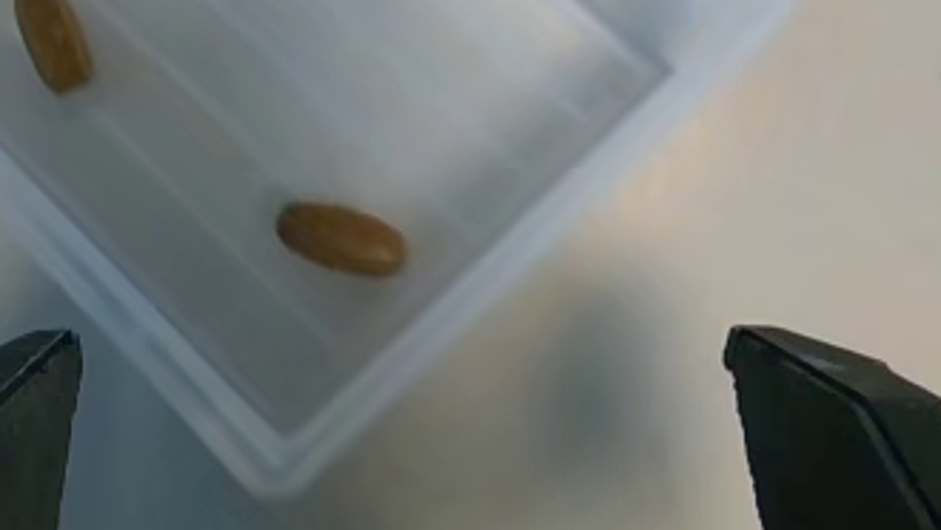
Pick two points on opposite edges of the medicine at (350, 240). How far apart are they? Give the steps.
Physical span ≈ 2.0 cm
Edge pixels: (278, 226), (407, 252)
Apparent span = √((407 - 278)² + (252 - 226)²) = 132 px
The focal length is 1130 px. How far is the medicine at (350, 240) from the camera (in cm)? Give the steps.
Distance from the camera = focal length × physical span / apparent span = 1130 × 2.0 / 132 = 17.1 cm
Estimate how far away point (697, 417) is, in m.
0.169
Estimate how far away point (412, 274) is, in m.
0.175
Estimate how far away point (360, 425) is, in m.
0.170
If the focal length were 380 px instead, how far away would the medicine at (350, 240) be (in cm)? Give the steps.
Distance from the camera = focal length × physical span / apparent span = 380 × 2.0 / 132 = 5.8 cm
